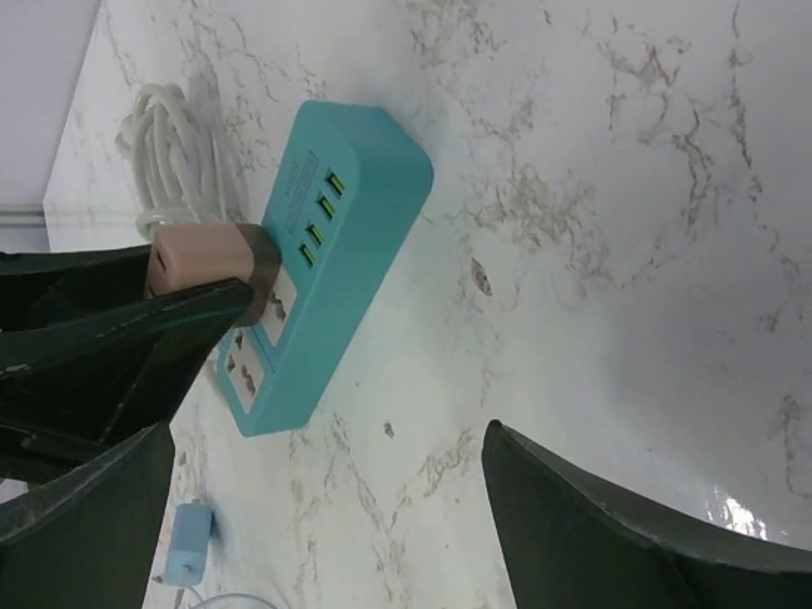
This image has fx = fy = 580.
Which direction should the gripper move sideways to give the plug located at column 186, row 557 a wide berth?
Right.

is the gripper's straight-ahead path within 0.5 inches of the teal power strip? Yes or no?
No.

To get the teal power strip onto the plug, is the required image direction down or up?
Down.

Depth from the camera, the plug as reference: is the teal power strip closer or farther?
Closer.

